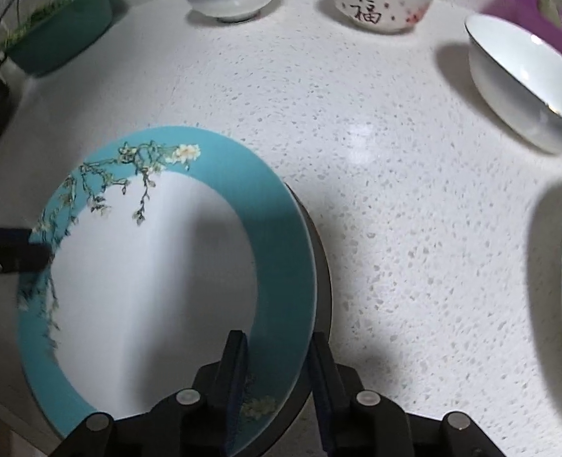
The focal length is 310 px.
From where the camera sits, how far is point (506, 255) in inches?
5.73

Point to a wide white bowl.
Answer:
[533, 82]

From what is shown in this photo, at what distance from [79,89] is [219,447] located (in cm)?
38.8

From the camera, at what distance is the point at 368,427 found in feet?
0.209

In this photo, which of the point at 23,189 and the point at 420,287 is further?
the point at 23,189

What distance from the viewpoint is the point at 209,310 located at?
0.147 metres

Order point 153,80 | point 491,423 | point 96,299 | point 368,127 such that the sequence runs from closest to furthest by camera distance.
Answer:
1. point 491,423
2. point 96,299
3. point 368,127
4. point 153,80

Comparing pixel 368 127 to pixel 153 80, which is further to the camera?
pixel 153 80

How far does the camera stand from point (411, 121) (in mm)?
197

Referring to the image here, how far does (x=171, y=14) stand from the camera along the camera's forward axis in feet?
1.127

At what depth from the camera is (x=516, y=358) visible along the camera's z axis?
0.118 metres

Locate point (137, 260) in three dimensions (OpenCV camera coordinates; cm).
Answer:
(-8.5, 1.7, 16.3)

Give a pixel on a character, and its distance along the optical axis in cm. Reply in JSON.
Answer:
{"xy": [367, 14], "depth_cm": 23.3}

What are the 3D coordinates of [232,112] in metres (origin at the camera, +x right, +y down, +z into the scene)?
(-0.035, -0.087, 0.214)

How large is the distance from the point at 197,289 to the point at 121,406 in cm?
8.1

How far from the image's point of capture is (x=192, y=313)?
0.147 metres

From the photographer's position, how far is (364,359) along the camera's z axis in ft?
0.428

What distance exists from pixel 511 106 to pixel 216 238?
0.712ft
